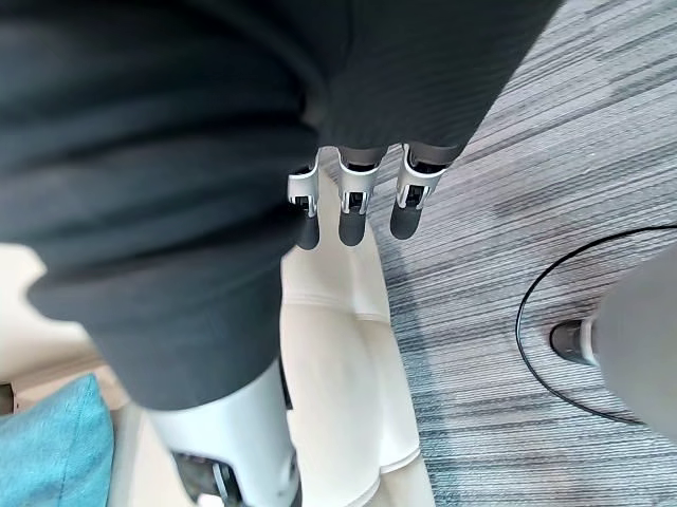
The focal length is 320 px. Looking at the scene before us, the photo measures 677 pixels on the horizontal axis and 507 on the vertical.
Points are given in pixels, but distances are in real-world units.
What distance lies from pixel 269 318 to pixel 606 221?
24.14 inches

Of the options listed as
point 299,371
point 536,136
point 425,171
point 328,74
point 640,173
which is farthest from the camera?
point 536,136

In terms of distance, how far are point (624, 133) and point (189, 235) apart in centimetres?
68.8

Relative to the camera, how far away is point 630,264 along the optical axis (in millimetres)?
468

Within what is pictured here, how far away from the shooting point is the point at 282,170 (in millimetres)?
60

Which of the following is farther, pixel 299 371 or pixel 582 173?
pixel 582 173

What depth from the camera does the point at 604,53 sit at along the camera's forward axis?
1.741 feet

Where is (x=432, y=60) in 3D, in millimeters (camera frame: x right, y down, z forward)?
(20, -41, 63)

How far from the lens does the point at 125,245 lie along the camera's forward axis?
4.8 cm

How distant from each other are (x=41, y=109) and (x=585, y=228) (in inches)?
25.05

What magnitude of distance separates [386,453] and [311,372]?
0.175 metres

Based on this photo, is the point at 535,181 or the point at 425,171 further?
the point at 535,181

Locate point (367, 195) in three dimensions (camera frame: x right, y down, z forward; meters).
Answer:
(0.019, -0.037, 0.167)

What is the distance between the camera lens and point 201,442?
2.54 inches

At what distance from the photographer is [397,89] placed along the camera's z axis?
70mm

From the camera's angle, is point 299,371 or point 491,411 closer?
point 299,371

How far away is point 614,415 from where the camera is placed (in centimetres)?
46.4

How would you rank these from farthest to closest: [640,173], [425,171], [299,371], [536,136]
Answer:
[536,136], [640,173], [299,371], [425,171]

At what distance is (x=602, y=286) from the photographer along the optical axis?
481 mm

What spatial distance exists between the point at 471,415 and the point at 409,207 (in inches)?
20.37

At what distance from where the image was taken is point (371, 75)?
6.6 centimetres

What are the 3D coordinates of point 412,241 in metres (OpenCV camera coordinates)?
(0.162, -0.050, 0.634)

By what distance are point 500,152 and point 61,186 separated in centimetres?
67.4
